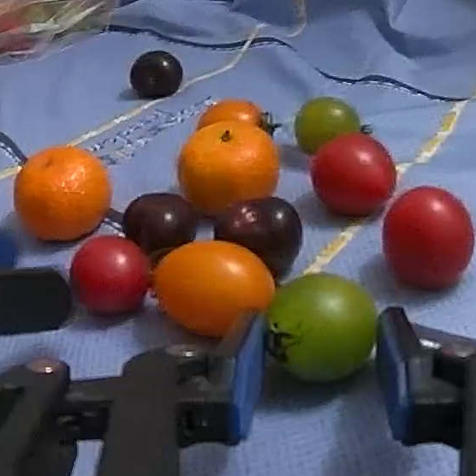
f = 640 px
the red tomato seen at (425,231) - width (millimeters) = 27
